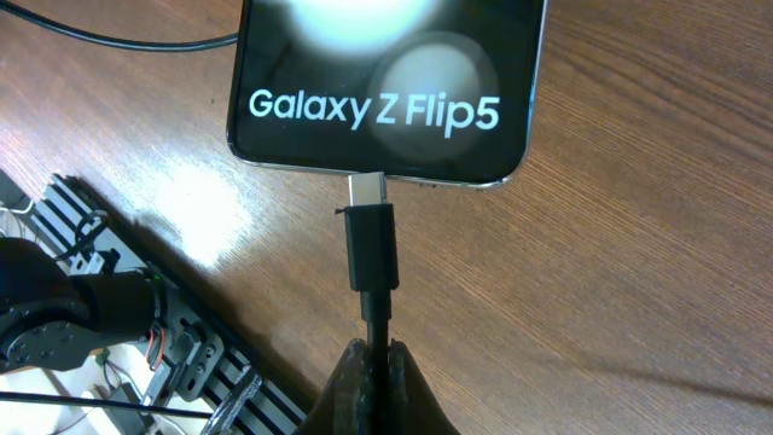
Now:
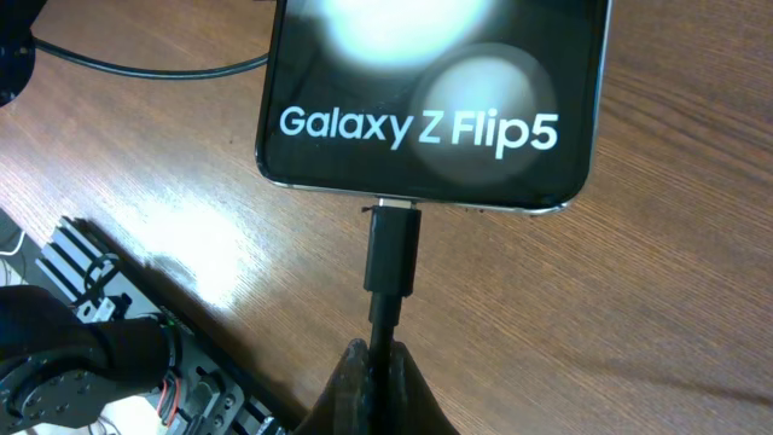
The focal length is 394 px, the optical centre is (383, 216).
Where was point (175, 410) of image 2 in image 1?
[161, 357]
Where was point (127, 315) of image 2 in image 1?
[116, 269]
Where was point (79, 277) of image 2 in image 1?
[70, 231]
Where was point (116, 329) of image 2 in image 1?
[102, 282]
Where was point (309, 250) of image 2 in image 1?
[287, 209]
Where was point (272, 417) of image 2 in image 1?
[249, 365]
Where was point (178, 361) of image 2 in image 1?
[163, 313]
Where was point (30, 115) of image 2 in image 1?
[19, 71]
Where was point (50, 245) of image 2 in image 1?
[43, 202]
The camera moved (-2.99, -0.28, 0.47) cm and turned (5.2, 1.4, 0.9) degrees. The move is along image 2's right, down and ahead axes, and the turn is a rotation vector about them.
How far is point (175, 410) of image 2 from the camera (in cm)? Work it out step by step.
Match in image 1: (161, 357)
Lens distortion: small
Without the rotation = (161, 357) rotated by (-5.2, -1.4, -0.9) degrees = (142, 405)
Shift in x = 142 − 175 = -33 px
Pixels from centre = 142 − 383 = -241 px
Depth = (focal length × move right − pixels from centre × move ahead) ÷ shift = (394 × (-2.99) − (-241) × 0.47) ÷ (-33) = (-1178.06 − (-113.27)) ÷ (-33) = -1064.79 ÷ (-33) = 32.3 cm
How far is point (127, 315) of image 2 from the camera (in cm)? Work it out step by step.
Match in image 1: (116, 269)
Lens distortion: small
Without the rotation = (116, 269) rotated by (-5.2, -1.4, -0.9) degrees = (98, 312)
Shift in x = 98 − 127 = -29 px
Pixels from centre = 98 − 383 = -285 px
Depth = (focal length × move right − pixels from centre × move ahead) ÷ shift = (394 × (-2.99) − (-285) × 0.47) ÷ (-29) = (-1178.06 − (-133.95)) ÷ (-29) = -1044.11 ÷ (-29) = 36.0 cm
